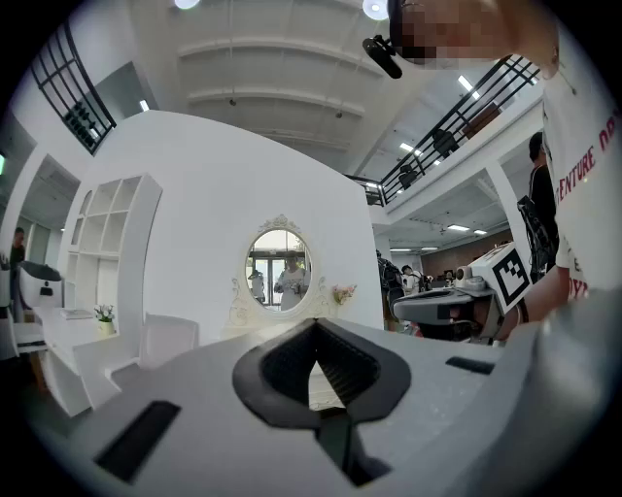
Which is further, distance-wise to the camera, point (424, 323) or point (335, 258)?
point (335, 258)

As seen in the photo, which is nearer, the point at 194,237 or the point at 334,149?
the point at 194,237

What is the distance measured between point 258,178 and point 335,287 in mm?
1087

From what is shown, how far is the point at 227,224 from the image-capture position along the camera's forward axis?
977 mm

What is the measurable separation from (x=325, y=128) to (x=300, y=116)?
0.916 m

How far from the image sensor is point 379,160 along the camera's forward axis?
4554 mm

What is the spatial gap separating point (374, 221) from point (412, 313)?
13.169 feet

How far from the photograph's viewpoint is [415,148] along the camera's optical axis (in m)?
2.686

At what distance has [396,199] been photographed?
344.2cm

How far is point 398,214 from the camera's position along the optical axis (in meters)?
3.494

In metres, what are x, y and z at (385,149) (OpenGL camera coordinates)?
(2.481, 3.350, -4.163)

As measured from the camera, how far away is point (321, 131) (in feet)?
13.976

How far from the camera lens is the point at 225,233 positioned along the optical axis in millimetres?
959

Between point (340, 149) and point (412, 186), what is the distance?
3.345 m

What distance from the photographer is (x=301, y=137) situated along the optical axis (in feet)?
14.385

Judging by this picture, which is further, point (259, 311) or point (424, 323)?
point (259, 311)

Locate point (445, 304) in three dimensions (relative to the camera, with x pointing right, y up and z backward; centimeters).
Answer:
(16.4, -7.0, -13.7)
